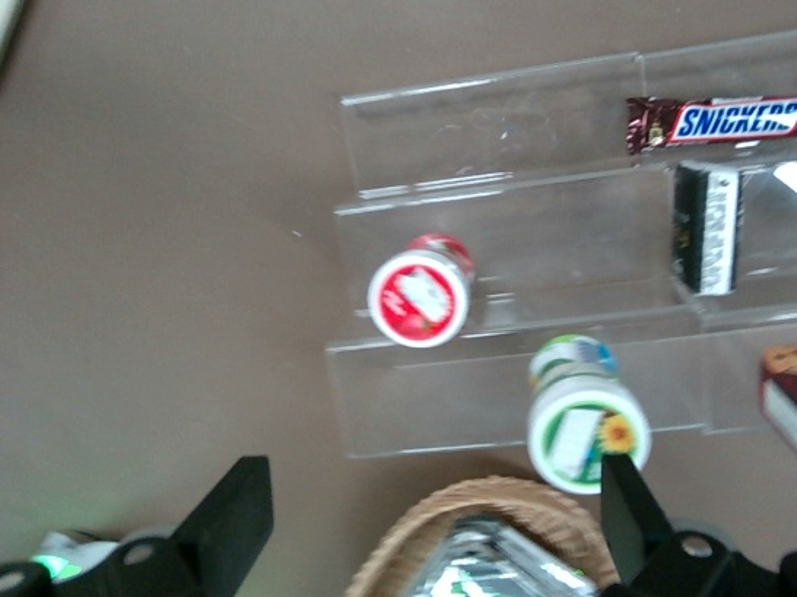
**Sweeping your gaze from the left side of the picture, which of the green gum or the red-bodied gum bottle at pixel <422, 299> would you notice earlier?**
the red-bodied gum bottle

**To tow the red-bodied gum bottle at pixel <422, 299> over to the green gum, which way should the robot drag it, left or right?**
right

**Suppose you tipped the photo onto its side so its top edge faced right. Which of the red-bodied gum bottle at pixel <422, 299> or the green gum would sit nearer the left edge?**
the green gum

